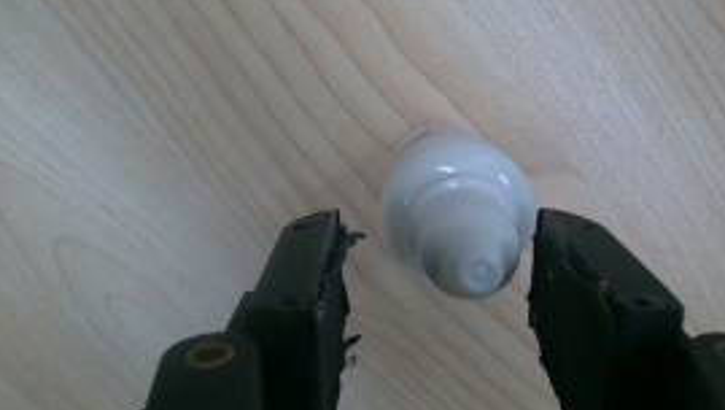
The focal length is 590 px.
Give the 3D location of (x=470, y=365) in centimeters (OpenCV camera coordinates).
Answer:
(3.3, 4.9, 17.4)

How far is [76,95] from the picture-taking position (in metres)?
0.165

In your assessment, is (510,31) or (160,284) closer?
(510,31)

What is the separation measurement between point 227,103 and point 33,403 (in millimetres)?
115

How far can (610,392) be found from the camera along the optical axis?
0.073 m

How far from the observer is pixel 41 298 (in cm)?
17.9

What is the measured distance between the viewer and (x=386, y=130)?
16.1cm

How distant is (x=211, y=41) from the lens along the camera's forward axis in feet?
0.524

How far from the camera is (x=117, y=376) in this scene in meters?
0.183

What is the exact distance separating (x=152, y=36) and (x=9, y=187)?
61 mm

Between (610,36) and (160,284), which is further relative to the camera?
(160,284)

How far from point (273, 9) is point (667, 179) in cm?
11.7

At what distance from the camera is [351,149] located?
0.535 ft

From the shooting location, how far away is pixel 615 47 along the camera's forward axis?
0.501 ft

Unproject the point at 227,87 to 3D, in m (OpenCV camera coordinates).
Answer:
(-0.036, -0.032, 0.162)

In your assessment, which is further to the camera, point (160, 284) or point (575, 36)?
point (160, 284)

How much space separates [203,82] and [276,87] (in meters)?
0.020
